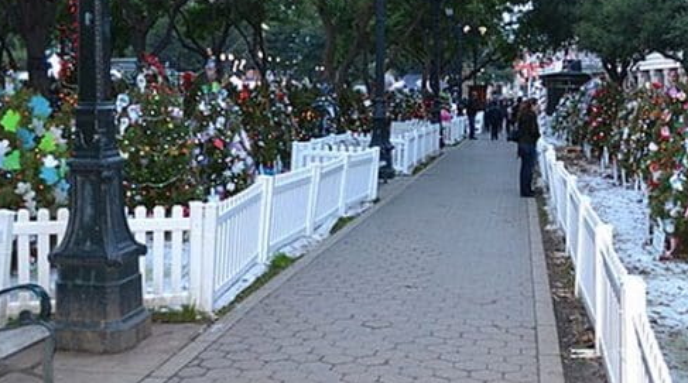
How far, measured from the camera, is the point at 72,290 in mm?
6135

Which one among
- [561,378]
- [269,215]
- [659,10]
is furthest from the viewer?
[659,10]

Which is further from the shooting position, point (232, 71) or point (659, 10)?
point (659, 10)

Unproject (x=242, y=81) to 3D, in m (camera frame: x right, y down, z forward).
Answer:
(-1.56, -1.71, 14.10)

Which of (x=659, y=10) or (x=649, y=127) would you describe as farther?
(x=659, y=10)

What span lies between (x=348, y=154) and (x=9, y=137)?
224 inches

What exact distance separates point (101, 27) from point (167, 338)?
87.2 inches

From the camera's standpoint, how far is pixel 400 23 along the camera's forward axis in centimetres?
4009

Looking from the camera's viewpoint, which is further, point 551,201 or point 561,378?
point 551,201

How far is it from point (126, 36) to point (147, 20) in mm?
7753

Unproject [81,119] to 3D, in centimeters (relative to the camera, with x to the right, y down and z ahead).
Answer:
(-176, -49, 624)

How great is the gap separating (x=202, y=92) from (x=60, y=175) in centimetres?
362

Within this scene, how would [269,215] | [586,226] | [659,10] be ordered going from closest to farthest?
1. [586,226]
2. [269,215]
3. [659,10]

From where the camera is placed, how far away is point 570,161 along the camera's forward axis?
2341cm

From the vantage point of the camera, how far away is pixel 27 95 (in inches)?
351

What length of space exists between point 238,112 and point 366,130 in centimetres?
1093

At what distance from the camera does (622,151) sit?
16511 mm

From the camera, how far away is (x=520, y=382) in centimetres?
555

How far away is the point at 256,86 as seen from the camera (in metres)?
14.6

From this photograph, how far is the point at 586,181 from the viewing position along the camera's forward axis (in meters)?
18.1

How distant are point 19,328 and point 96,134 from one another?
1.57 m

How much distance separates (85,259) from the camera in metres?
6.13

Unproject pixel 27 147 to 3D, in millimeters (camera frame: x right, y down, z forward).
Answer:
(-2882, -406, 8524)
